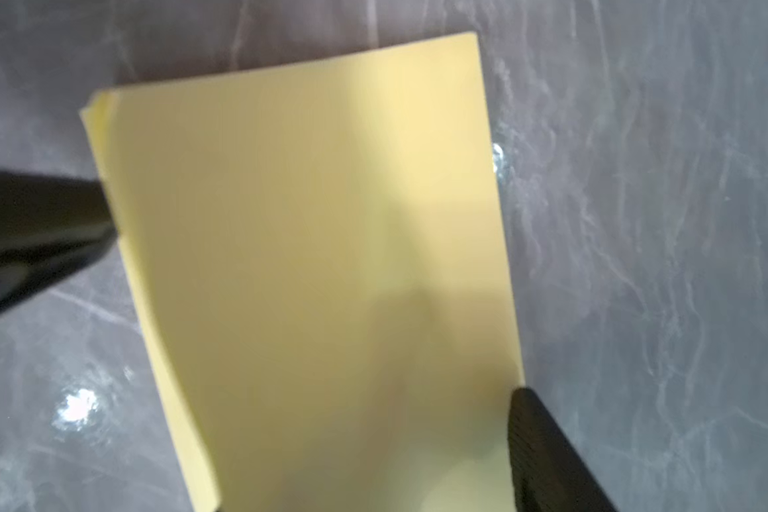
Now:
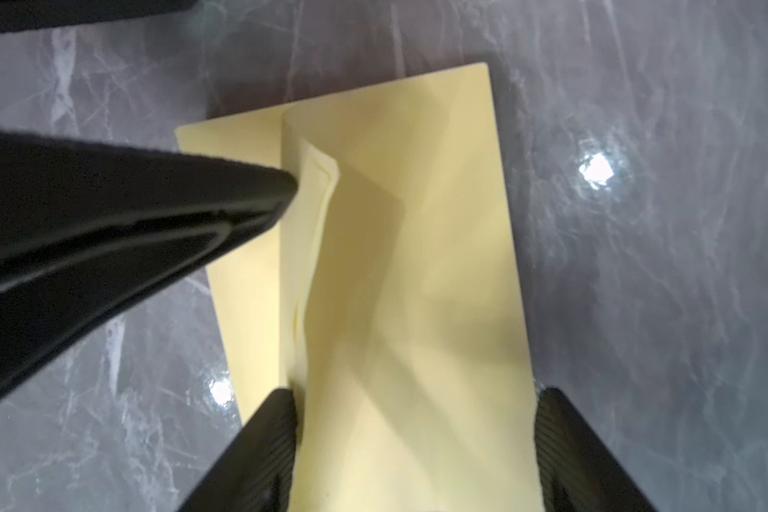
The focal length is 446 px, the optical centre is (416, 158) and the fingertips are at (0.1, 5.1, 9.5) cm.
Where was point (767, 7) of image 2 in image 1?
[731, 19]
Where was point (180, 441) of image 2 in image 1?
[62, 510]
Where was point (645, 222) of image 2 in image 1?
[616, 223]
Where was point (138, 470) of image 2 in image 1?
out of view
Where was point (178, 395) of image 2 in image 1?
[60, 452]
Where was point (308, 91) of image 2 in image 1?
[259, 67]
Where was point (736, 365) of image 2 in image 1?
[686, 357]
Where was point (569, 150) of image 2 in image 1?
[550, 148]
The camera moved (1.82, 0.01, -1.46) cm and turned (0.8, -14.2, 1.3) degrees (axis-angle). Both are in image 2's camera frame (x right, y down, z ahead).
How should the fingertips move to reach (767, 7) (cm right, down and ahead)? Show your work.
Same point in image 1: (731, 19)
Lens distortion: small
With the camera's turn undone = (731, 19) rotated by (-0.8, 14.2, -1.3) degrees = (930, -19)
Disparity in x = 930 − 767 = 163 px
Pixels from centre = 930 − 416 = 514 px
Depth = (focal length × move right − pixels from centre × move ahead) ÷ disparity = (446 × 1.82 − 514 × (-1.46)) ÷ 163 = (811.72 − (-750.44)) ÷ 163 = 1562.16 ÷ 163 = 9.6 cm
Right of the camera ≈ 7.6 cm
Down from the camera ≈ -3.0 cm
Offset = (right, down, depth) − fingertips = (7.6, -3.0, 9.6) − (0.1, 5.1, 9.5) = (7.5, -8.1, 0.1) cm
Between the fingers? no
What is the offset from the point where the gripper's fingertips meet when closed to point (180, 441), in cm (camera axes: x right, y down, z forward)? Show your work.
Same point in image 1: (62, 510)
Lens distortion: small
With the camera's turn undone = (62, 510) rotated by (-0.8, 14.2, -1.3) degrees = (219, 475)
Disparity in x = 219 − 180 = 39 px
Pixels from centre = 219 − 416 = -197 px
Depth = (focal length × move right − pixels from centre × move ahead) ÷ disparity = (446 × 1.82 − (-197) × (-1.46)) ÷ 39 = (811.72 − 287.62) ÷ 39 = 524.1 ÷ 39 = 13.4 cm
Right of the camera ≈ -7.1 cm
Down from the camera ≈ 8.0 cm
Offset = (right, down, depth) − fingertips = (-7.1, 8.0, 13.4) − (0.1, 5.1, 9.5) = (-7.2, 2.9, 3.9) cm
Between the fingers? no
